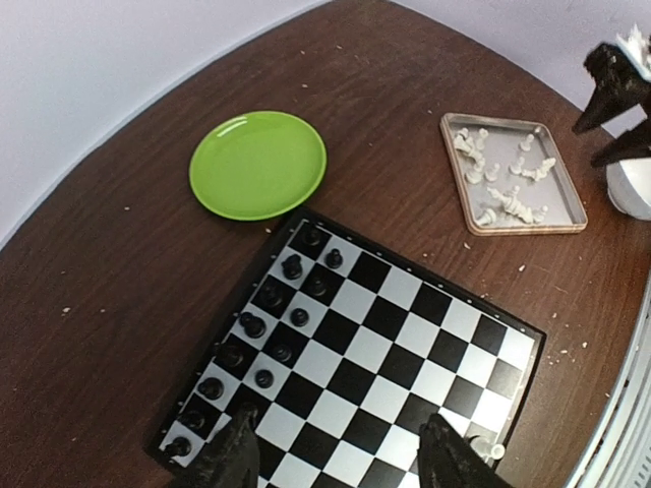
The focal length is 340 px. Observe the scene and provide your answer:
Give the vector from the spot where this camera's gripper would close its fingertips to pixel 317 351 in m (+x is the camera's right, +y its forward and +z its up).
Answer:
(-0.015, 0.188, -0.029)

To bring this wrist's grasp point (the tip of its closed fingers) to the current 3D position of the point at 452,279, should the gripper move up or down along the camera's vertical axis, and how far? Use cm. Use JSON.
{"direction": "up", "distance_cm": 2.9}

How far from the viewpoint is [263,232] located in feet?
1.12

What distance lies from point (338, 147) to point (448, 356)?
25.7cm

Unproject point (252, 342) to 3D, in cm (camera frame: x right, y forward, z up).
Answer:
(-7.0, 28.2, -7.5)

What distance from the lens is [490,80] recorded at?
17.98 inches

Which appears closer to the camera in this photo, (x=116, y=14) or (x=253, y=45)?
(x=116, y=14)

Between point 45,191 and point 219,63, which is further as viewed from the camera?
point 219,63

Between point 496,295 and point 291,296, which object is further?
point 496,295

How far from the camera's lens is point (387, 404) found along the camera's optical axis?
0.27 meters

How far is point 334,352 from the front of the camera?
0.922ft

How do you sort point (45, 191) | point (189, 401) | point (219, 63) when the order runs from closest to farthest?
point (189, 401)
point (45, 191)
point (219, 63)

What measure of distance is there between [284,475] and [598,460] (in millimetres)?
330

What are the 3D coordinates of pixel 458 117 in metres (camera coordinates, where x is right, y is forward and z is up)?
(0.160, 0.400, 0.177)

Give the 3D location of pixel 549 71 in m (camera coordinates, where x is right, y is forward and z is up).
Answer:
(0.398, 0.486, 0.338)

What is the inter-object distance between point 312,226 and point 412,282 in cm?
10.8

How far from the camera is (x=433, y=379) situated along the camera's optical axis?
0.27 meters

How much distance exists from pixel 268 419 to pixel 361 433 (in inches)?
3.06

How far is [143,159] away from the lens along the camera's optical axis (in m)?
0.38

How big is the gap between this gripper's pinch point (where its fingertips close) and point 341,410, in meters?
0.18

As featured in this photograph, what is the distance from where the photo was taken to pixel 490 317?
0.29 meters

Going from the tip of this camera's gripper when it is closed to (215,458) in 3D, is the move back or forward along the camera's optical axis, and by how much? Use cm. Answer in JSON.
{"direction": "back", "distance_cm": 2.6}

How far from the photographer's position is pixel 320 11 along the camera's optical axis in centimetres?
52.1

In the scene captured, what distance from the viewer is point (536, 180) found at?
0.37m

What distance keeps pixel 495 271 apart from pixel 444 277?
2.71 inches

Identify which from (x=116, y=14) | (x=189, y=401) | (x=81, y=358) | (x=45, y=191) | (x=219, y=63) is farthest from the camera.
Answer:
(x=219, y=63)

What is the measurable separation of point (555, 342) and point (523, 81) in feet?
1.39
